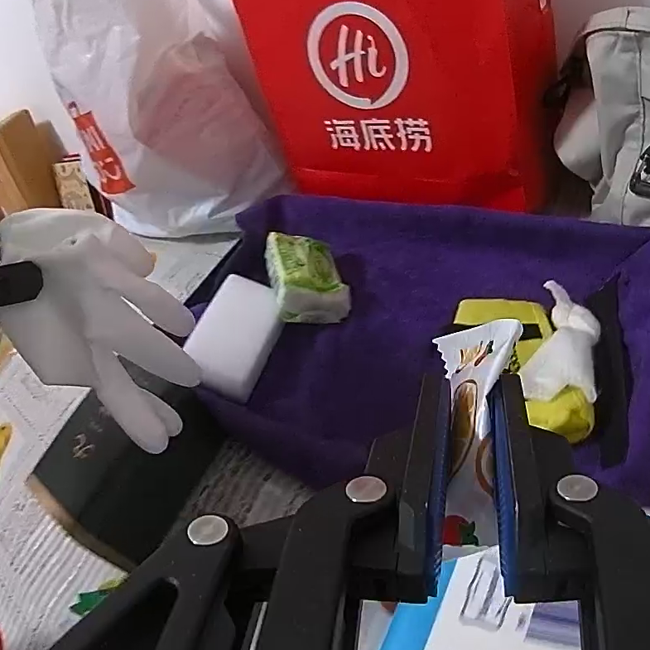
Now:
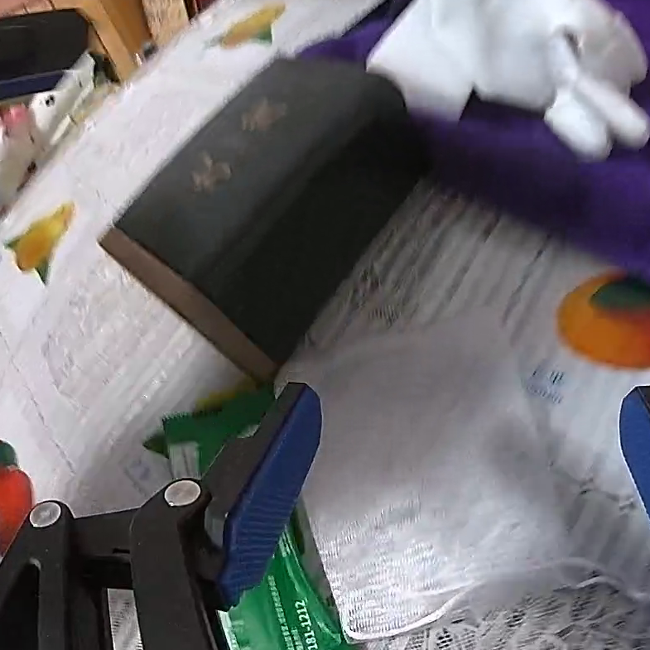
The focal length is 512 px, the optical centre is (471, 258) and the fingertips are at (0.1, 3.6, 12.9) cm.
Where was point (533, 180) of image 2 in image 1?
[280, 451]
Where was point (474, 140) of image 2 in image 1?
[242, 422]
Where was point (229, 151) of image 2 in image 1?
[93, 432]
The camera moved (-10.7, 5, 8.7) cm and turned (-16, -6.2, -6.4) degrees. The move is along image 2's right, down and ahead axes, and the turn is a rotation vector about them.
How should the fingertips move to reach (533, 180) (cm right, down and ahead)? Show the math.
Same point in image 1: (280, 451)
Lens distortion: too large to triangulate
Depth by eye ≈ 19.3 cm
Right of the camera = (x − centre x) × depth / focal length = (533 − 471) × 19.3 / 512 = 2.3 cm
Down from the camera = (y − centre y) × depth / focal length = (180 − 258) × 19.3 / 512 = -2.9 cm
From the fingertips = (right, down, depth) − fingertips = (2.3, -2.9, 19.3) − (0.1, 3.6, 12.9) = (2.2, -6.5, 6.4) cm
Would closing now pinch that exact spot? no
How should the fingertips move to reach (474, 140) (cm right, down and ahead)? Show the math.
Same point in image 1: (242, 422)
Lens distortion: too large to triangulate
Depth by eye ≈ 19.9 cm
Right of the camera = (x − centre x) × depth / focal length = (474 − 471) × 19.9 / 512 = 0.1 cm
Down from the camera = (y − centre y) × depth / focal length = (140 − 258) × 19.9 / 512 = -4.6 cm
From the fingertips = (right, down, depth) − fingertips = (0.1, -4.6, 19.9) − (0.1, 3.6, 12.9) = (0.0, -8.2, 7.0) cm
Would closing now pinch that exact spot? no
